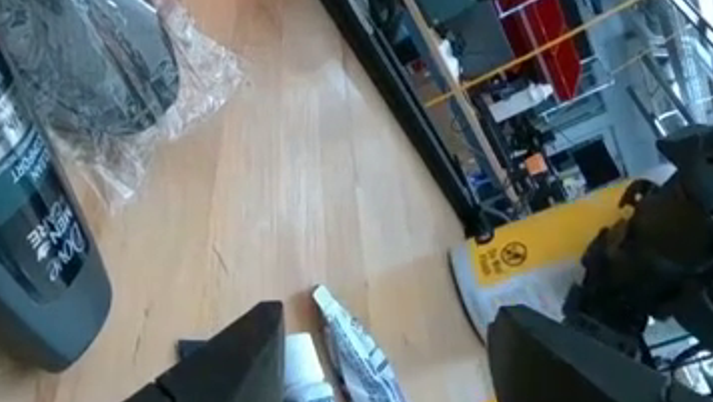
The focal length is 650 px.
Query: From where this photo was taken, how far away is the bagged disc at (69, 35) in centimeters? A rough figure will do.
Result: Approx. 18 centimeters.
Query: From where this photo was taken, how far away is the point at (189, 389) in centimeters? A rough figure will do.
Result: Approx. 7 centimeters.
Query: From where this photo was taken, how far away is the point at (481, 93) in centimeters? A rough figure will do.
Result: Approx. 283 centimeters.
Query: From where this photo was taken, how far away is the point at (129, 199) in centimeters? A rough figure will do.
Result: Approx. 20 centimeters.
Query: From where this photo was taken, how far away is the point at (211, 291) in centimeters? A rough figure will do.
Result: Approx. 23 centimeters.
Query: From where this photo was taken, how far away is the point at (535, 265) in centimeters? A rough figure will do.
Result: Approx. 58 centimeters.
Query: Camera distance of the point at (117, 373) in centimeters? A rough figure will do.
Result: Approx. 17 centimeters.
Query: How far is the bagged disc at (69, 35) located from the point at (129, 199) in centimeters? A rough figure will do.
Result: Approx. 5 centimeters.
